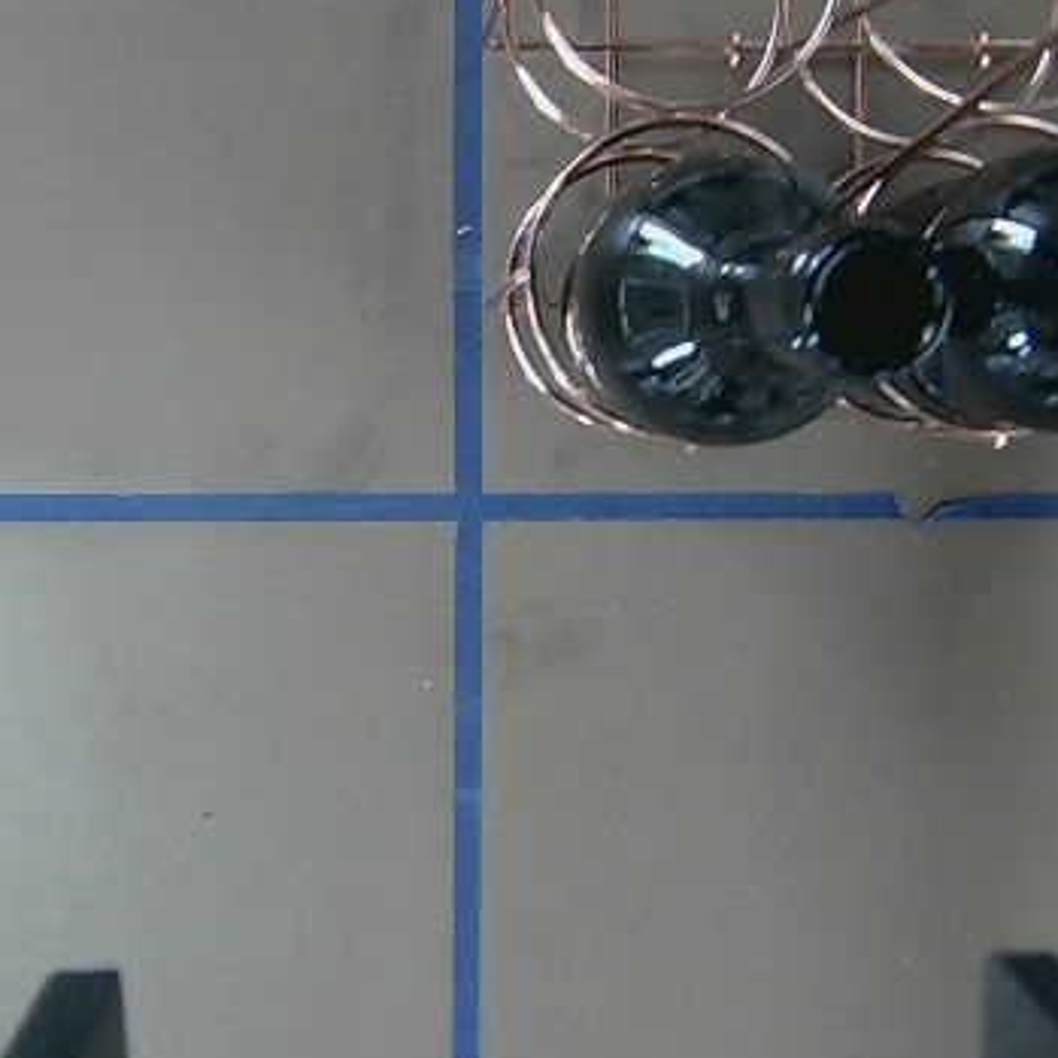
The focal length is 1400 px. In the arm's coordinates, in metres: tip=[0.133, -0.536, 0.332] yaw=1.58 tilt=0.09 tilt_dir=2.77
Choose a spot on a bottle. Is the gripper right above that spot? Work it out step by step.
Bottle: at (726, 307)
Spot straight below the gripper: (447, 627)
Gap right in the picture ≈ 0.054 m
Gap up in the picture ≈ 0.092 m
Picture right, in the arm's axes = (cos(yaw), sin(yaw)) = (cos(1.58), sin(1.58)) = (-0.009, 1.000)
Picture up, in the arm's axes = (-sin(yaw), cos(yaw)) = (-1.000, -0.009)
Move = gap right × picture right + gap up × picture up = 0.054 × (-0.009, 1.000) + 0.092 × (-1.000, -0.009) = (-0.092, 0.053) m
Goal = tip + move = (0.133, -0.536) + (-0.092, 0.053) = (0.041, -0.483) m
Length of the move = √((-0.092)² + 0.053²) = 0.106 m
Lined up (within 0.02 m)? 0.106 ≥ 0.02, so no
